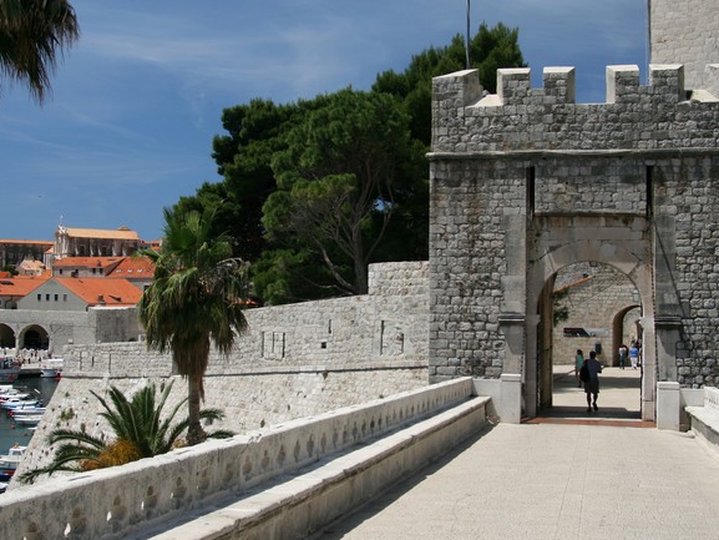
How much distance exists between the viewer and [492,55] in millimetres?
32119

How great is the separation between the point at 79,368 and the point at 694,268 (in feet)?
83.8

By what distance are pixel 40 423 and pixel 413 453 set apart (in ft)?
91.4

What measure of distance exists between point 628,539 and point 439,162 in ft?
32.5

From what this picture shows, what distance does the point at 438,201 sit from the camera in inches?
634

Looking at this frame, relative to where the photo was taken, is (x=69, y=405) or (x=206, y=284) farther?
(x=69, y=405)

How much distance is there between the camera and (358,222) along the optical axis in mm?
29916

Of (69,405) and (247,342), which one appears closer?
(247,342)

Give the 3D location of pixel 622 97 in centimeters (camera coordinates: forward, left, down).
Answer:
(1553, -431, -282)

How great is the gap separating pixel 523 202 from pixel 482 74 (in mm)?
16935

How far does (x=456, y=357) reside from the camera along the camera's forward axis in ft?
52.2

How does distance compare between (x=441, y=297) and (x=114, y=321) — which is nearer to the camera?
(x=441, y=297)

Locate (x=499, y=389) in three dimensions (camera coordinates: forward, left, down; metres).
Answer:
(15.65, -2.30, 1.97)

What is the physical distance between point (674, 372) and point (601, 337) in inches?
766

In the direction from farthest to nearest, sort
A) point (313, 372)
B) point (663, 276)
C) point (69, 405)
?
1. point (69, 405)
2. point (313, 372)
3. point (663, 276)

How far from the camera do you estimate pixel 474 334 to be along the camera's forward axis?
52.1 feet

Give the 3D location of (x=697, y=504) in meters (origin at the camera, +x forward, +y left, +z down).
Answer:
(8.42, -3.00, 2.08)

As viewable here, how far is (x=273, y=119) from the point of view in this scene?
37.4 meters

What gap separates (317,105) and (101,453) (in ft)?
73.7

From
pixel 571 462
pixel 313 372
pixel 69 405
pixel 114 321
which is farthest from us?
pixel 114 321

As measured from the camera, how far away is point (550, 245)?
52.1 ft

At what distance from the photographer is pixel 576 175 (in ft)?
51.4

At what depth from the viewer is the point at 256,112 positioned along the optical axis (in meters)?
37.5
